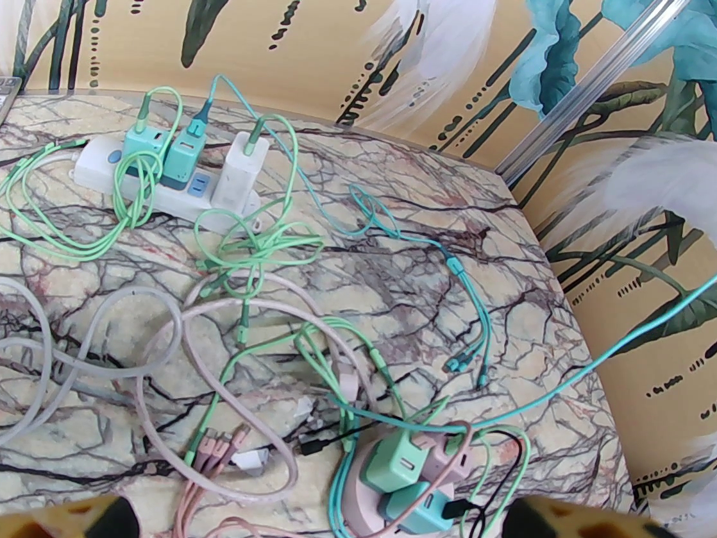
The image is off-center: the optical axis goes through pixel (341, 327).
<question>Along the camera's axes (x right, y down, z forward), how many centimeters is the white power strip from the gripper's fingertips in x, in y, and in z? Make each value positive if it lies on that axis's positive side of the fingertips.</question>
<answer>(-20.7, -18.7, 24.8)</answer>
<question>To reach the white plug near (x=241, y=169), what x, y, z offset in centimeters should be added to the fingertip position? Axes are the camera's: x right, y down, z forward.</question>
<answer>(-6.3, -16.7, 24.5)</answer>
